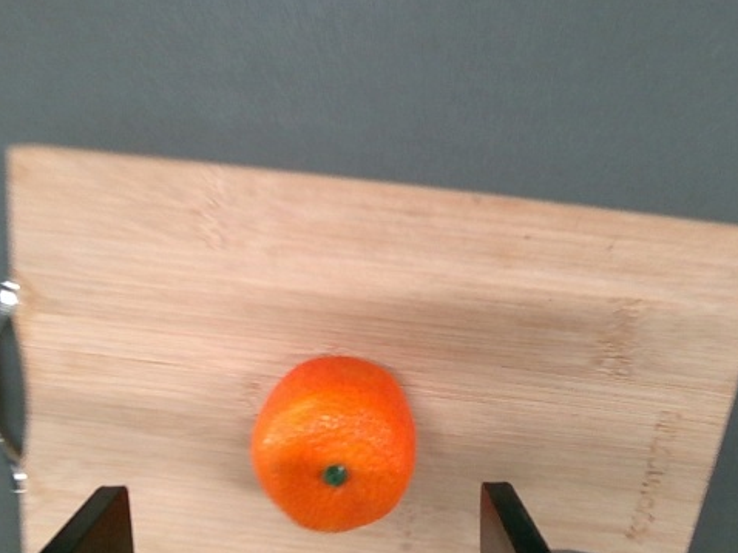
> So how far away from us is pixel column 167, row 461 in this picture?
Depth: 28.6 centimetres.
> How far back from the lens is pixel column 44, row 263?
Approximately 26.6 centimetres.
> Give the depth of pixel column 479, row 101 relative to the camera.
I'd say 26.1 centimetres.
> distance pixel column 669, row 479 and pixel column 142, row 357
Best guess: 25.3 centimetres.
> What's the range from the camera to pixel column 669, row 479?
I'd say 28.1 centimetres.
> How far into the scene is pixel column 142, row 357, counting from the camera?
It's roughly 27.4 centimetres from the lens.
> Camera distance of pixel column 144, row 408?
The depth is 28.0 centimetres.
